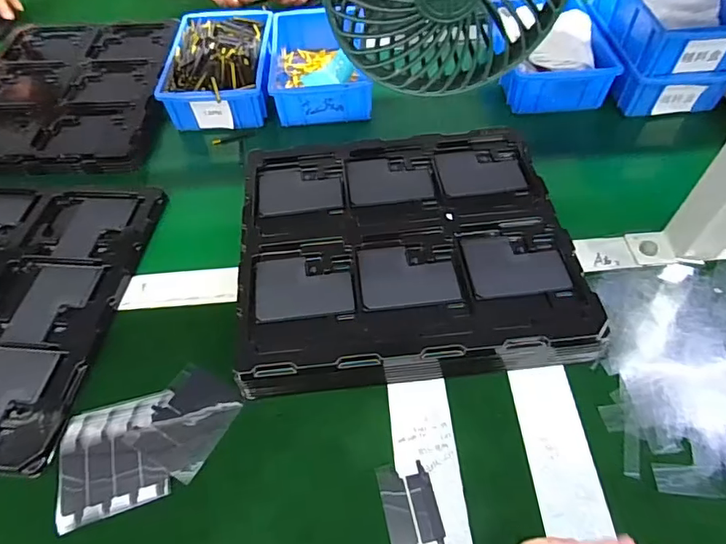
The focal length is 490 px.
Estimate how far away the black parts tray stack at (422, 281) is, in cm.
51.2
